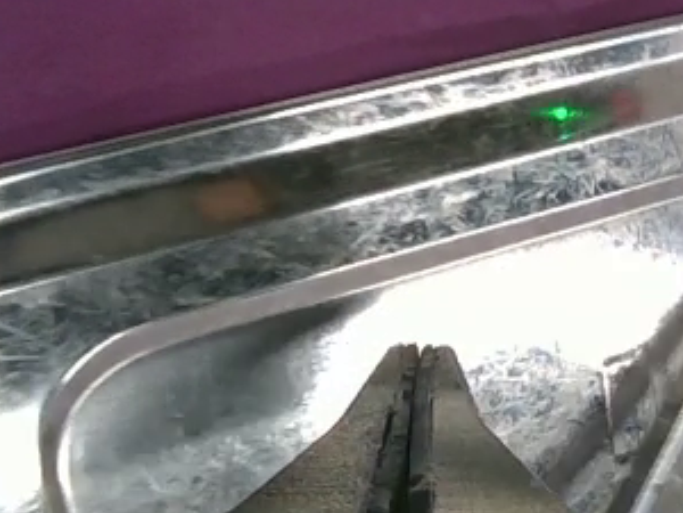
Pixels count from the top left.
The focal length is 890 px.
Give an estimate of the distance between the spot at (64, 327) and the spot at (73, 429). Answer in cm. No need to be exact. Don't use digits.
Two centimetres
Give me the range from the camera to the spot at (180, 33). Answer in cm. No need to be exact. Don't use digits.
Fifteen centimetres
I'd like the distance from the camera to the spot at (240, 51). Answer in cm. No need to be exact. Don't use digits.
Fifteen centimetres
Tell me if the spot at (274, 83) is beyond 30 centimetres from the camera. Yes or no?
No
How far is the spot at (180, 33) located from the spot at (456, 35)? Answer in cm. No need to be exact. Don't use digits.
Five centimetres
